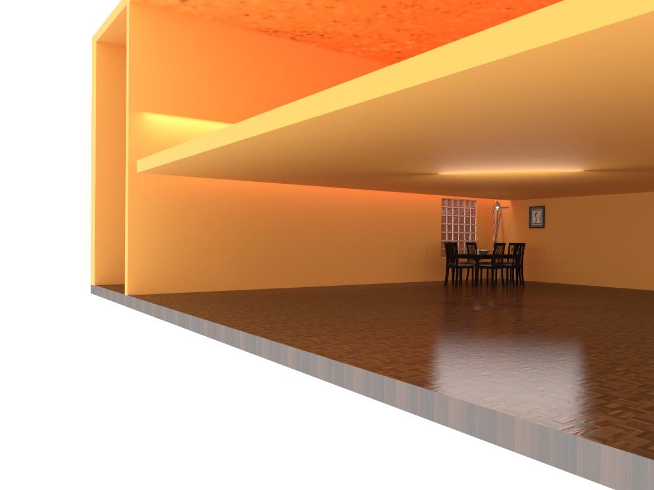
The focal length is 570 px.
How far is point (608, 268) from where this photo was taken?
413 inches

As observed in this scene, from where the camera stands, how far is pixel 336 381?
3865 millimetres

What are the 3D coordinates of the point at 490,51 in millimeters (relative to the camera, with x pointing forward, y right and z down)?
(2797, 806, -957)

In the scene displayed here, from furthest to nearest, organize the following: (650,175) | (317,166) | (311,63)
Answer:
(311,63), (650,175), (317,166)

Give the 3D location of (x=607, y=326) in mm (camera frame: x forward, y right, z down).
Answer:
(5536, 2743, 802)

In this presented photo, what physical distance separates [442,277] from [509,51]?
365 inches

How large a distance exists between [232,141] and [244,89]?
13.7ft

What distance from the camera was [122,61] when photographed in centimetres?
997

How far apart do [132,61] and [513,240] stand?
8.34 metres

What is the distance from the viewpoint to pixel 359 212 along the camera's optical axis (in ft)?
34.3

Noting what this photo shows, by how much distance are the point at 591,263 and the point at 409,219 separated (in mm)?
3516

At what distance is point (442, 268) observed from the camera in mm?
11711

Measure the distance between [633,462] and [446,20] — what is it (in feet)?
25.4

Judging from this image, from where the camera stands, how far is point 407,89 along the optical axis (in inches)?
131

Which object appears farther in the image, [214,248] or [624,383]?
[214,248]

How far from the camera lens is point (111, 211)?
990 centimetres

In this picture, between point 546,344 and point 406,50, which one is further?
point 406,50

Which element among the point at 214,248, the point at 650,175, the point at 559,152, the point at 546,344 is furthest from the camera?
the point at 214,248

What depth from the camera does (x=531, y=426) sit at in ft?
8.52

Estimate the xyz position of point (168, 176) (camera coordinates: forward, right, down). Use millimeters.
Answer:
(8414, -2358, -1020)

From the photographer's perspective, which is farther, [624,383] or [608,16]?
[624,383]

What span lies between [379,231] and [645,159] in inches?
211

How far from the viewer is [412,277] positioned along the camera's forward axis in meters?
11.2
